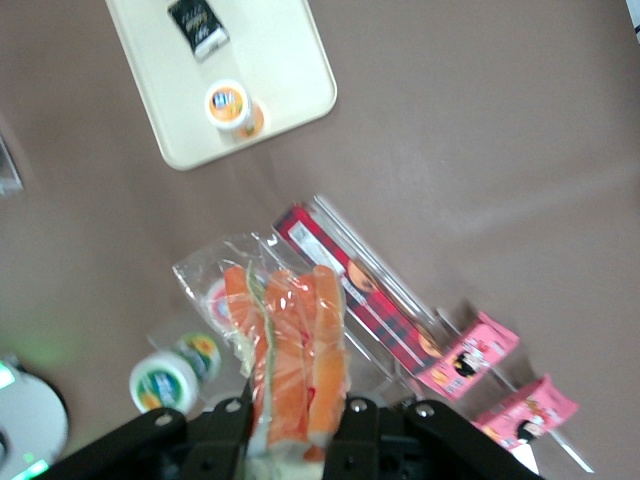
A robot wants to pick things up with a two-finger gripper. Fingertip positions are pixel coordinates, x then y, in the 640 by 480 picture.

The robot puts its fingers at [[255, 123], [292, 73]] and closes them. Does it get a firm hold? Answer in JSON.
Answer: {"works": false, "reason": "finger_hits_object"}

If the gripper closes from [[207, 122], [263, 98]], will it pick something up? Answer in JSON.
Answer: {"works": true}

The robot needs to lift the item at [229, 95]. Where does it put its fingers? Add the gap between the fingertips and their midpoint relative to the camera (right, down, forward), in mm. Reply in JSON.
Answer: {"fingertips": [[217, 136], [253, 87]], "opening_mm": 78, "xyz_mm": [-114, -164, 491]}

